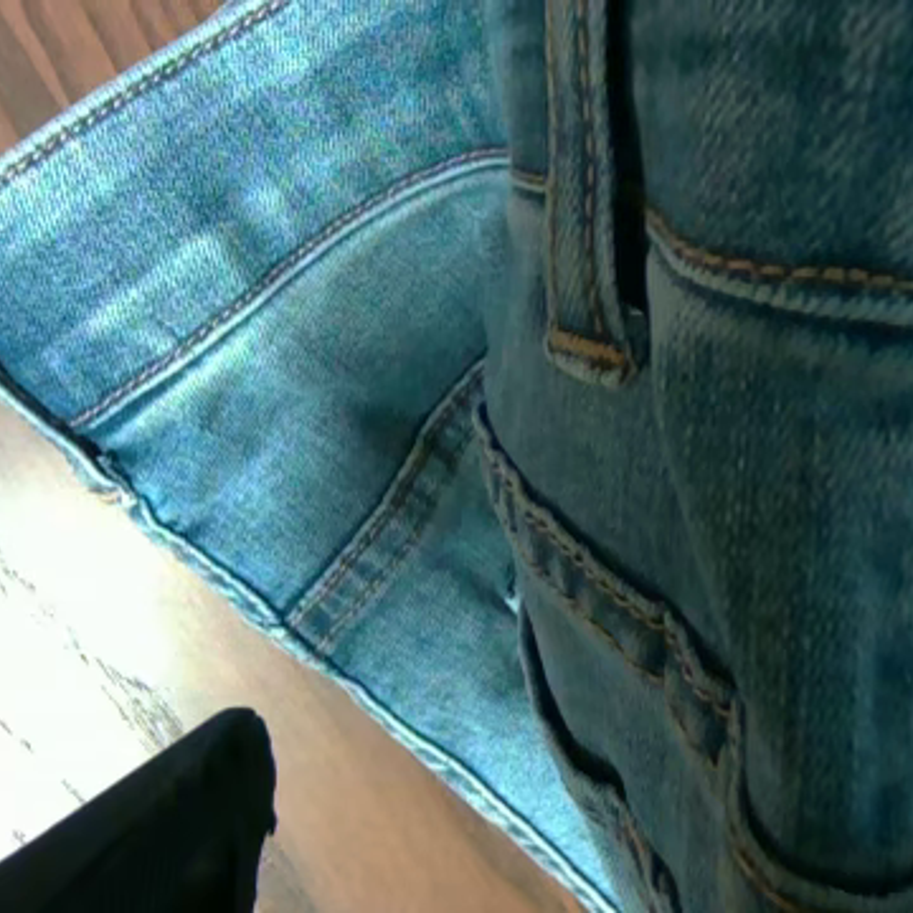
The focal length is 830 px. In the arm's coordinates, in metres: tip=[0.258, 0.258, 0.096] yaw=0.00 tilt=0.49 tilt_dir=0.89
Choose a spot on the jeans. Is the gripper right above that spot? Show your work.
Jeans: at (348, 282)
Where the gripper would land: (406, 567)
Gap right in the picture ≈ -0.013 m
Gap up in the picture ≈ 0.064 m
Picture right, in the arm's axes = (cos(yaw), sin(yaw)) = (cos(0.00), sin(0.00)) = (1.000, 0.000)
Picture up, in the arm's axes = (-sin(yaw), cos(yaw)) = (0.000, 1.000)
Move = gap right * picture right + gap up * picture up = -0.013 * (1.000, 0.000) + 0.064 * (0.000, 1.000) = (-0.013, 0.064) m
Target = tip + move = (0.258, 0.258) + (-0.013, 0.064) = (0.245, 0.322) m
Distance to move = sqrt((-0.013)^2 + 0.064^2) = 0.065 m
Lined up (within 0.02 m)? 0.065 >= 0.02, so no
